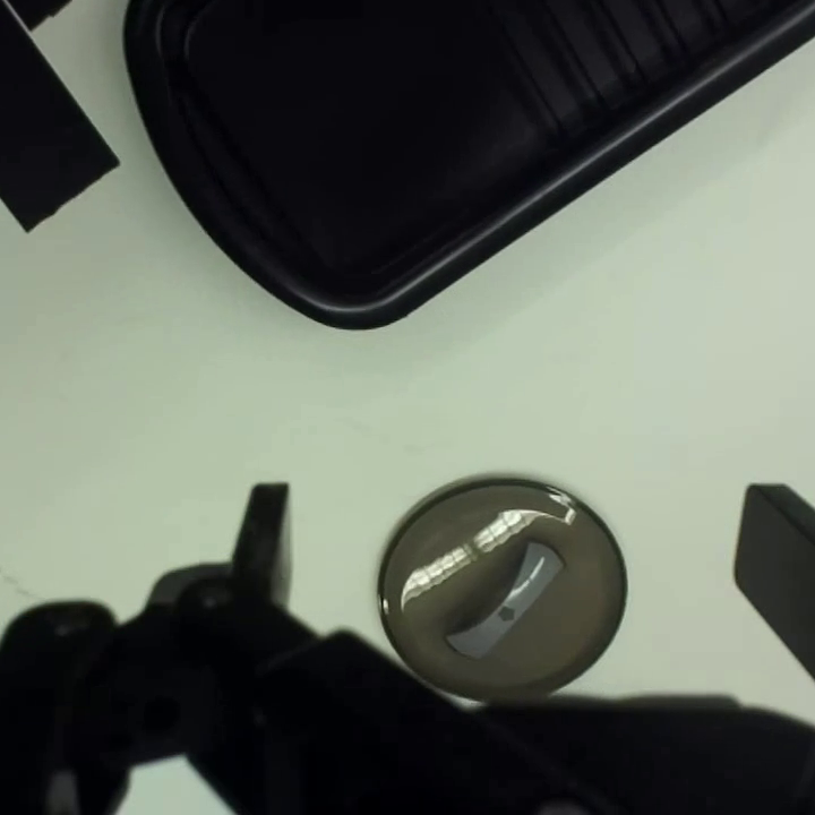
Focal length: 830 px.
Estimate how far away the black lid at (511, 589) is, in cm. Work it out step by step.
Physical span ≈ 11.4 cm
Edge pixels: (378, 589), (626, 589)
Span in pixels = 626 − 378 = 248 px
Depth = focal length × physical span / span in pixels = 830 × 11.4 / 248 = 38.2 cm
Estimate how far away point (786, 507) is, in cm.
14.2
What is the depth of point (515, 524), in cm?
37.6
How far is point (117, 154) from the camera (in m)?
0.337
